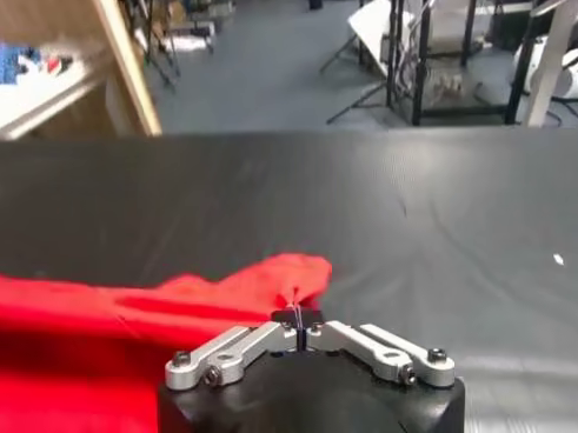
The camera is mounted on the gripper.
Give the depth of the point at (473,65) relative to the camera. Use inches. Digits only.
115.5
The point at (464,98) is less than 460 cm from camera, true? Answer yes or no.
Yes
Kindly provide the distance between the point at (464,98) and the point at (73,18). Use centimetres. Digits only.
220.0
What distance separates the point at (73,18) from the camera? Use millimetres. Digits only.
1304
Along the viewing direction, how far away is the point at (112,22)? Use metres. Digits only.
0.961
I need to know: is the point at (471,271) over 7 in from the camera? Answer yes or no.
Yes
